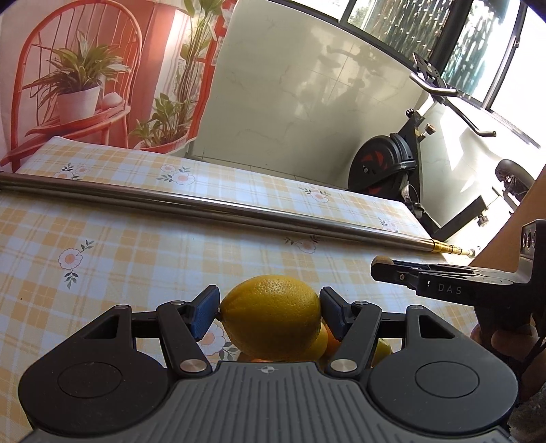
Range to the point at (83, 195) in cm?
27.7 cm
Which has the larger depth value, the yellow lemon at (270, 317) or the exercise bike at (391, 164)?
The exercise bike
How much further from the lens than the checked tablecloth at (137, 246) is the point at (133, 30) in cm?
19.1 cm
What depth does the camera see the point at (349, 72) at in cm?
120.3 cm
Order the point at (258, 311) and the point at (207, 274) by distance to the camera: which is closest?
The point at (258, 311)
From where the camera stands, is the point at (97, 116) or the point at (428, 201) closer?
The point at (97, 116)
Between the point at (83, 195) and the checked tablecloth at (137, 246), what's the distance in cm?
11.6 cm
